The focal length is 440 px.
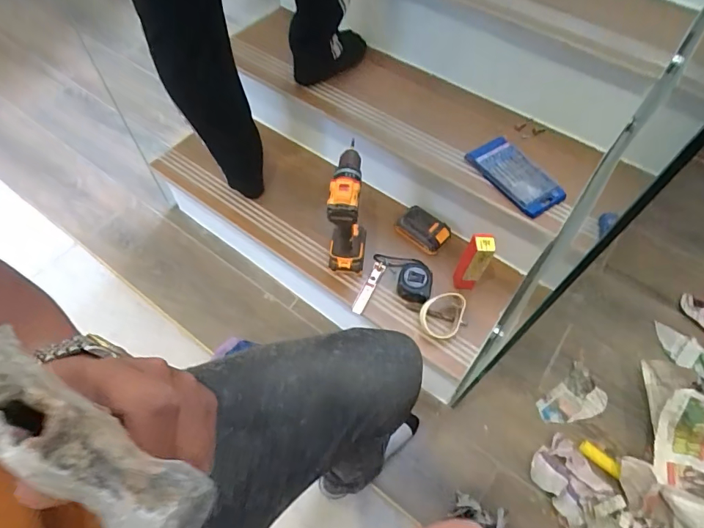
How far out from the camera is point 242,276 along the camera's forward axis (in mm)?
1157

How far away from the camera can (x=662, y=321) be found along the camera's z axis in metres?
1.17

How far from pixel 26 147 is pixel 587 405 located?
1.78 m

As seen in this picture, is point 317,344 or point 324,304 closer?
point 317,344

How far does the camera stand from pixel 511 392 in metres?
1.04

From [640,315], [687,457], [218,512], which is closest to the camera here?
[218,512]

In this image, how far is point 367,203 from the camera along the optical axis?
107.1 centimetres

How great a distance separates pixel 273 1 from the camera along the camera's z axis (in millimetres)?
1659

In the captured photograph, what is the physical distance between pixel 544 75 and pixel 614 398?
77.9 centimetres

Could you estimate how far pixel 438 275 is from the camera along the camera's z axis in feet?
3.21

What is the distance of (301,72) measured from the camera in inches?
44.20

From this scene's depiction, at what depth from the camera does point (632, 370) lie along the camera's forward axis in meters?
1.10

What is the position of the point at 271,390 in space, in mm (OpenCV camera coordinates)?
(-83, 130, 454)

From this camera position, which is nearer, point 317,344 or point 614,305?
point 317,344

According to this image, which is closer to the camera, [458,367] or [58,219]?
[458,367]

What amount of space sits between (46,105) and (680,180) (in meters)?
2.18

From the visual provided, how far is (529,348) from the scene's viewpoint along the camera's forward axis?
44.83 inches

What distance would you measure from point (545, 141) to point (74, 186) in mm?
1306

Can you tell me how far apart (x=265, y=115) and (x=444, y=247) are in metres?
0.56

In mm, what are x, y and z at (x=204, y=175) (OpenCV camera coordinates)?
(-360, -216, 1079)

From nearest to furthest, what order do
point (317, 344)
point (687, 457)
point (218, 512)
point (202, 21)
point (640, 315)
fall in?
point (218, 512), point (317, 344), point (202, 21), point (687, 457), point (640, 315)

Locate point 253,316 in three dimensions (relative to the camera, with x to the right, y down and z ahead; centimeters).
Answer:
(-24.5, 13.0, 109.5)

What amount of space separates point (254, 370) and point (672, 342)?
1.11 m
